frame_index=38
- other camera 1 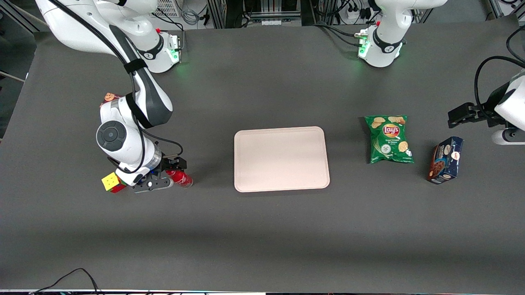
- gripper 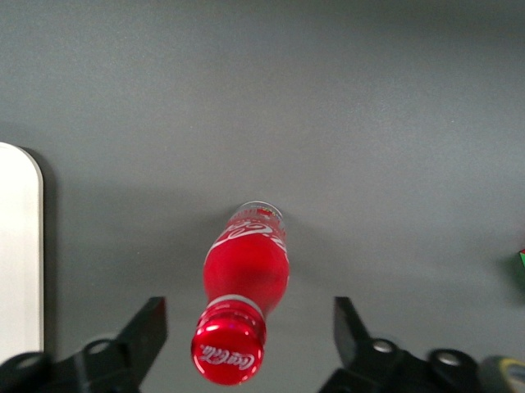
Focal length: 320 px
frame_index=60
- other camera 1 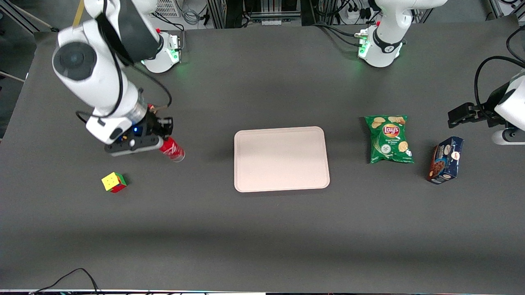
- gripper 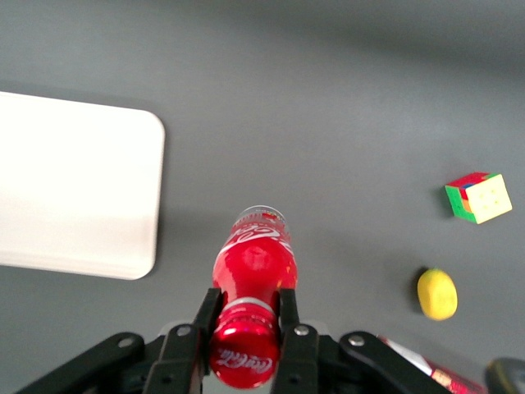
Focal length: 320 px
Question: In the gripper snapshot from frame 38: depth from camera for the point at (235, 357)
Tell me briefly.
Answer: Its depth is about 4.7 inches.

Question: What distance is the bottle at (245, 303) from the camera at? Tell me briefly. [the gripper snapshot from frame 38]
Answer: Maybe 5.2 inches.

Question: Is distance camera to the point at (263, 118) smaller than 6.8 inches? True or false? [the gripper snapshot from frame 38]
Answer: false

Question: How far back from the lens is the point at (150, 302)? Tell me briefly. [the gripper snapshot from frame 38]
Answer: Approximately 5.4 inches.

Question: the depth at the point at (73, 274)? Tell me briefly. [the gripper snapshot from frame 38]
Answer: Its depth is about 11.6 inches.

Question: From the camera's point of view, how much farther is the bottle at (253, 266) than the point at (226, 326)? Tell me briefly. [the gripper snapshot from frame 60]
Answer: 1.6 inches more distance.

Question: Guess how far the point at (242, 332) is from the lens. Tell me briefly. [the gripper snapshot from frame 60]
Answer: The point at (242, 332) sits about 4.4 inches away.

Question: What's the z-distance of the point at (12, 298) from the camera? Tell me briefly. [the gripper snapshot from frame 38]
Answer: Roughly 11.5 inches.

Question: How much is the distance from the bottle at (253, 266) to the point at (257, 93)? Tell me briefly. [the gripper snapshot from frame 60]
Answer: I'd say 14.0 inches.

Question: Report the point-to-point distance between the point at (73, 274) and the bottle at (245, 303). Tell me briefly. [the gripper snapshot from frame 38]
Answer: It's about 9.4 inches.

